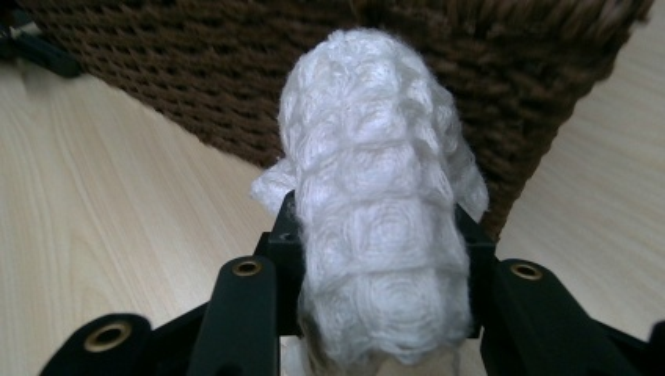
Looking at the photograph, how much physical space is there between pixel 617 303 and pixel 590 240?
30 mm

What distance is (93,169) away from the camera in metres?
0.234

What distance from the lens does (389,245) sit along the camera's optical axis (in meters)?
0.060

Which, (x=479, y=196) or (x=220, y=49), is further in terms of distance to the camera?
(x=220, y=49)

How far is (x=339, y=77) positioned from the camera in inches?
2.97

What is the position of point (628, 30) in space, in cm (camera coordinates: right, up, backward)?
(5.7, 3.0, -6.5)

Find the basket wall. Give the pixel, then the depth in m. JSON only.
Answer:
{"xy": [195, 86], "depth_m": 0.182}

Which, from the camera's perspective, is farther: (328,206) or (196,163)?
(196,163)

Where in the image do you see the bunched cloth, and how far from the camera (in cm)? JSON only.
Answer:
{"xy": [377, 235], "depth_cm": 6.1}

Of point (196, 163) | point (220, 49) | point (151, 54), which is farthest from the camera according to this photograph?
point (196, 163)

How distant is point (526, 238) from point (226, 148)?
177mm

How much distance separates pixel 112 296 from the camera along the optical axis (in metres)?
0.179

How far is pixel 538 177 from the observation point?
0.186 metres

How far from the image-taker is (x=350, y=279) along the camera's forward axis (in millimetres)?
61

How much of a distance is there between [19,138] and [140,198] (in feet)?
0.453

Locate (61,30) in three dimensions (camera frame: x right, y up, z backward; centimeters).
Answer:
(-19.9, 11.6, -25.0)

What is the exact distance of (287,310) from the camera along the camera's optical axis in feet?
0.260

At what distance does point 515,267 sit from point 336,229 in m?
0.039

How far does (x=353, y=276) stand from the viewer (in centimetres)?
6.1
